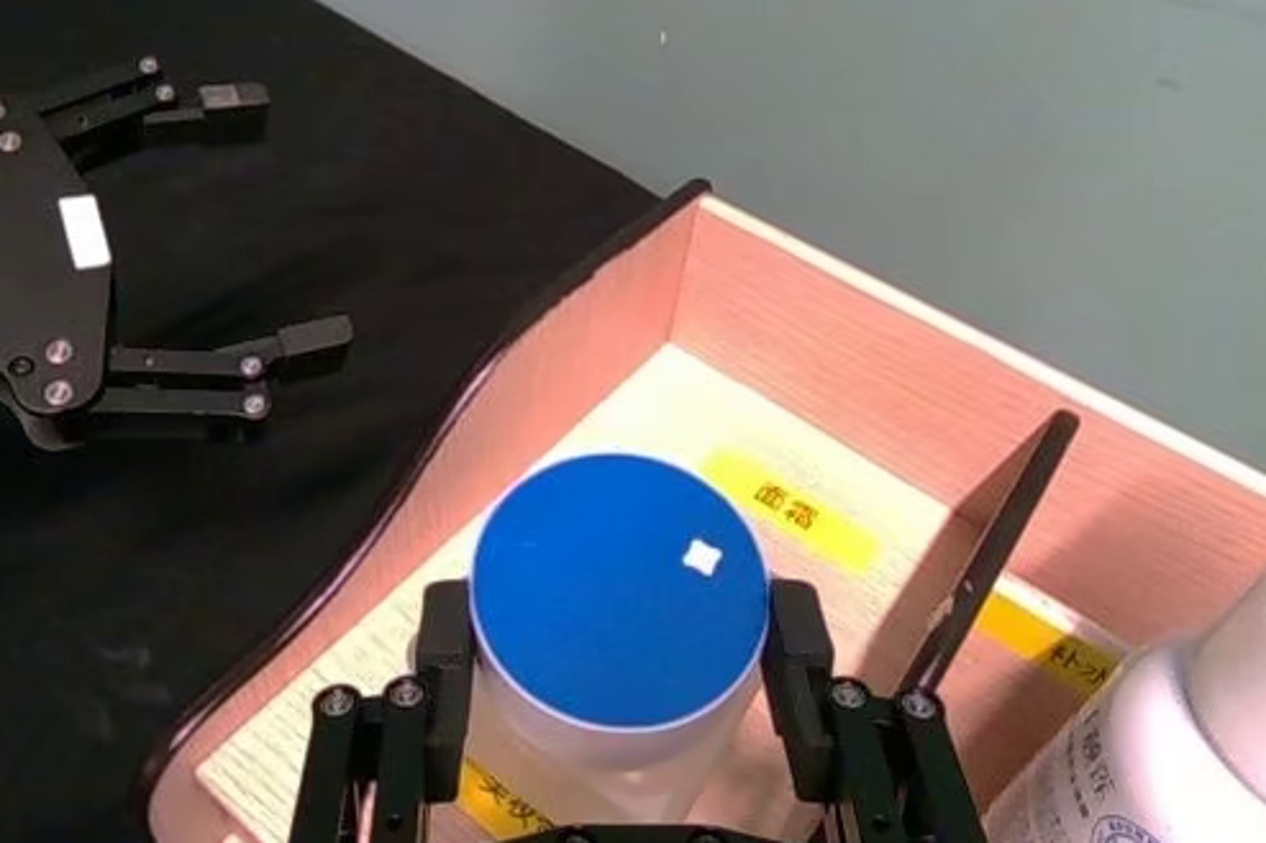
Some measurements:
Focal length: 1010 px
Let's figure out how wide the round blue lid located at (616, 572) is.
4.5cm
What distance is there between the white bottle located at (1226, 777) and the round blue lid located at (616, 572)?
8.7cm
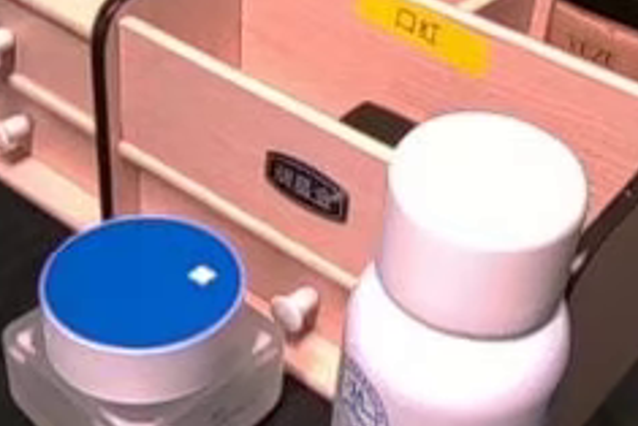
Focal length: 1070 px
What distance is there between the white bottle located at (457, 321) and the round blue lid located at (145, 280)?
12.4cm
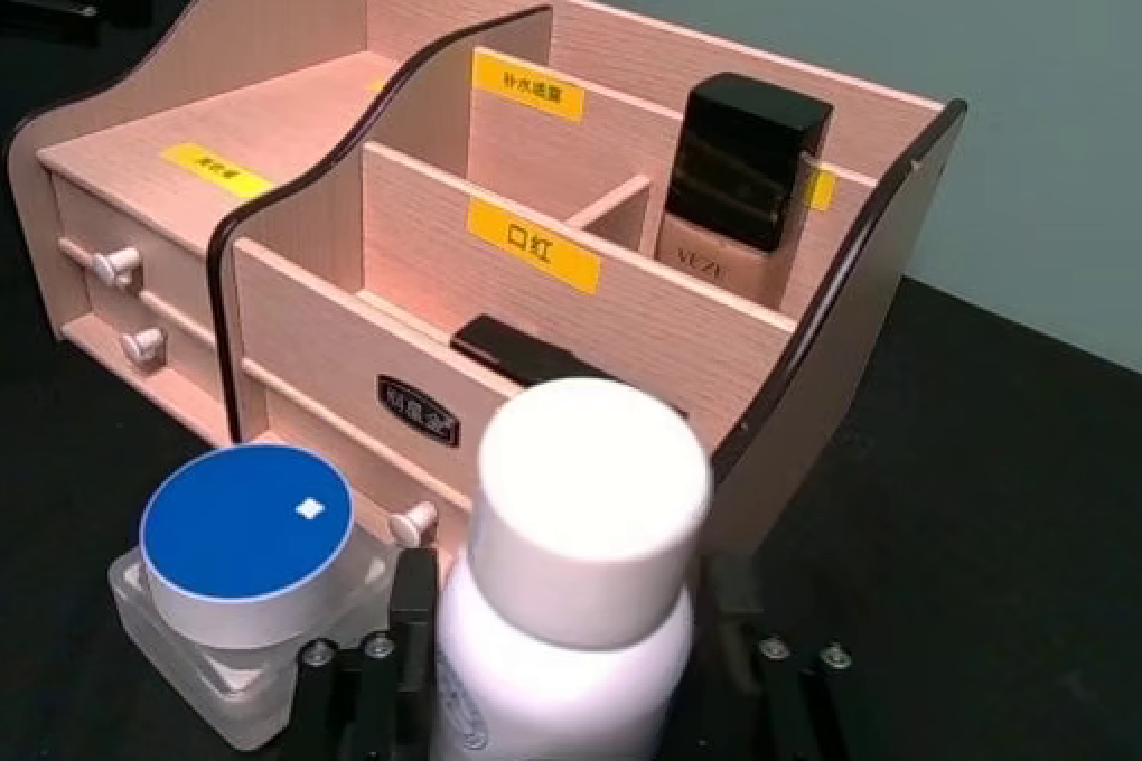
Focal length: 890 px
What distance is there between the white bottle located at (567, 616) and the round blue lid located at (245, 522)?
13.0cm
